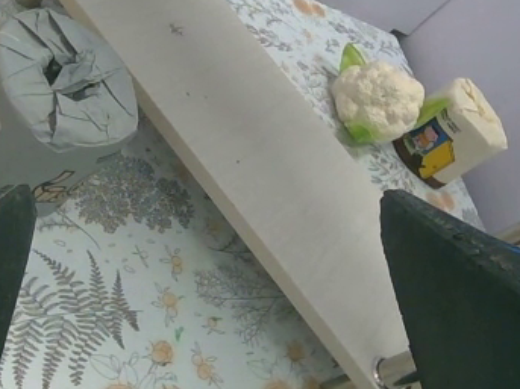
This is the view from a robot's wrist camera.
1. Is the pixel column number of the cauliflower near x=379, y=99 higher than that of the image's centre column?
yes
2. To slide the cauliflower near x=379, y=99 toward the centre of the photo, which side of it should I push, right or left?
right
